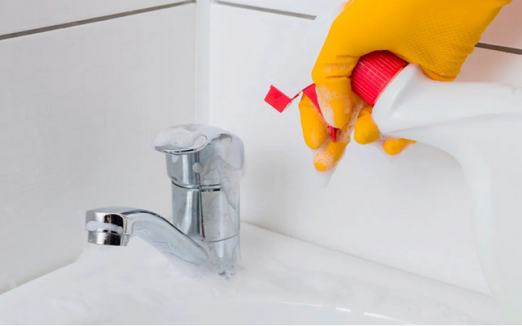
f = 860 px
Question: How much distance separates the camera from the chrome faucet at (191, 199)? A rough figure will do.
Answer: Close to 63 cm.

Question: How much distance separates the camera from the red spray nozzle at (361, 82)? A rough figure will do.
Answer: Close to 54 cm.

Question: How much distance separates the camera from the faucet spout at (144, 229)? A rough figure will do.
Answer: Close to 57 cm.

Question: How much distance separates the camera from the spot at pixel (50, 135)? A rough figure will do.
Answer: Close to 61 cm.

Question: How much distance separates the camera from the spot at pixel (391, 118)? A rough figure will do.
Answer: Close to 53 cm.

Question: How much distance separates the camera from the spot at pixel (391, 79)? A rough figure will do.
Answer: Close to 53 cm.

